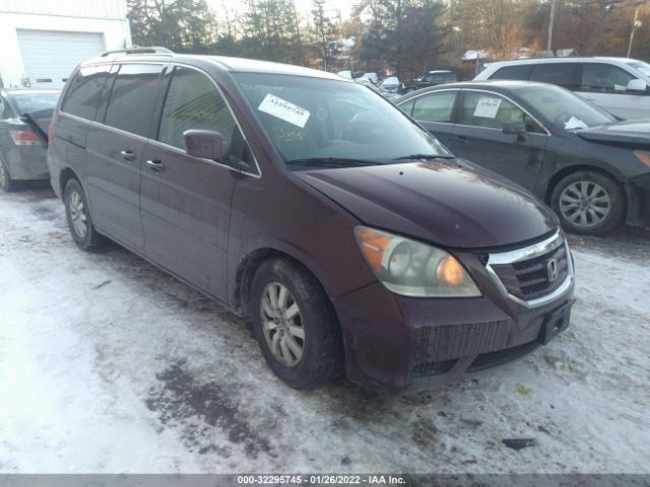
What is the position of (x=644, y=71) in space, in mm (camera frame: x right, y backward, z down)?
(5631, -8695, -3035)

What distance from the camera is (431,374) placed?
2.31 m

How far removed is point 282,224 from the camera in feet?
8.42

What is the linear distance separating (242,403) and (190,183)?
4.65ft

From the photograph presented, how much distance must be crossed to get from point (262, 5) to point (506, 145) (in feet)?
158

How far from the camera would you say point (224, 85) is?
3.08 m

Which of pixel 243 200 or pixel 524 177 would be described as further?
pixel 524 177

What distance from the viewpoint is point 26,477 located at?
7.01 feet

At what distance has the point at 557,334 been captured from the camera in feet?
8.68

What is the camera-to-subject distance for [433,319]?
7.18 feet

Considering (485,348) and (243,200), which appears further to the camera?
(243,200)

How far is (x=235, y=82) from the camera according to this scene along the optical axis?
309cm

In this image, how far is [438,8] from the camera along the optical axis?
49.1 m

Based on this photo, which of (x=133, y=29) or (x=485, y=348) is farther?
(x=133, y=29)

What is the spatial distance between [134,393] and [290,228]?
126 centimetres

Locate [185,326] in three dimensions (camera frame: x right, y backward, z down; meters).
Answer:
(-0.97, -3.44, 0.58)

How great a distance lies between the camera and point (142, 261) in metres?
4.65

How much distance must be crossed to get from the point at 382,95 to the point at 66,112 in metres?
3.07

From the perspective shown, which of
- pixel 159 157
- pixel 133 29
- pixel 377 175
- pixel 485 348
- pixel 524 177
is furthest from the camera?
pixel 133 29

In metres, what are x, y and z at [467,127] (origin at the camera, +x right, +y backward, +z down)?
(1.78, -6.17, -1.45)

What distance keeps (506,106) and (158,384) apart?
4948 mm

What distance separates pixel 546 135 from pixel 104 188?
4.58 metres

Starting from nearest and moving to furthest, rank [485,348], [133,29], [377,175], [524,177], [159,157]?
[485,348] → [377,175] → [159,157] → [524,177] → [133,29]
